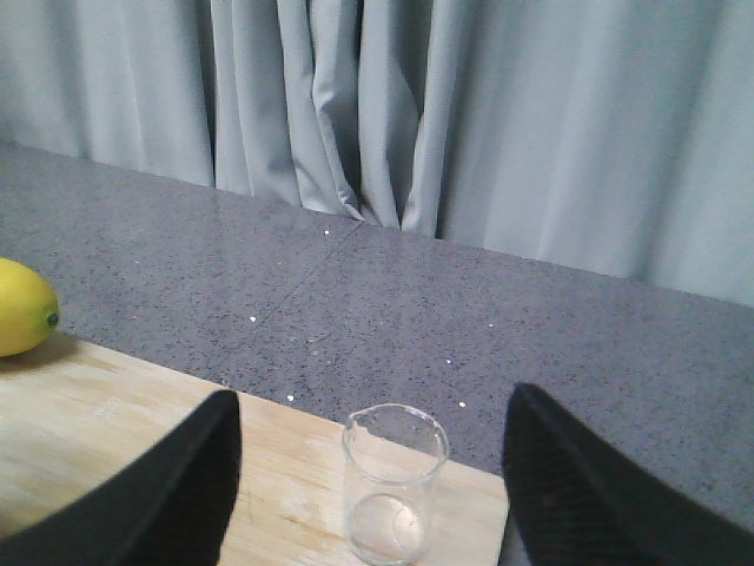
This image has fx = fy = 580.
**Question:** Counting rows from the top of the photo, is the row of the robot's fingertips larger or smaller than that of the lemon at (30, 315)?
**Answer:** The row number is larger for the robot's fingertips.

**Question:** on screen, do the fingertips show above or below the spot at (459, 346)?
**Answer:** The fingertips appear below the spot at (459, 346) in the picture.

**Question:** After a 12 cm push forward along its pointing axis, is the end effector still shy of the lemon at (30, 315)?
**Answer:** Yes

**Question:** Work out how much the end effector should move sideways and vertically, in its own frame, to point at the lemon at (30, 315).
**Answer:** Shift 21.5 cm to the left and 8.2 cm down.

